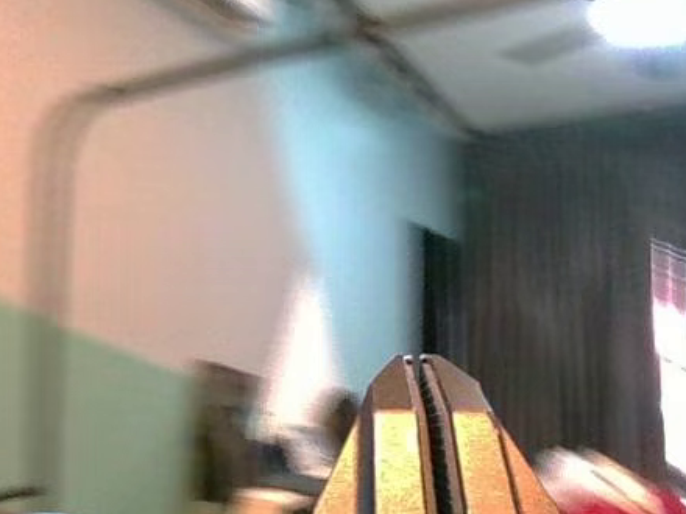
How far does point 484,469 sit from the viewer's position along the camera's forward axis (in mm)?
76

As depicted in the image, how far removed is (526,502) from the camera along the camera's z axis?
2.84 inches

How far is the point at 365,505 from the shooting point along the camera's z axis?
0.236 feet

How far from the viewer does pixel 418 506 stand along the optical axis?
0.233 ft

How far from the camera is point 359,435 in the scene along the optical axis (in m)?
0.082
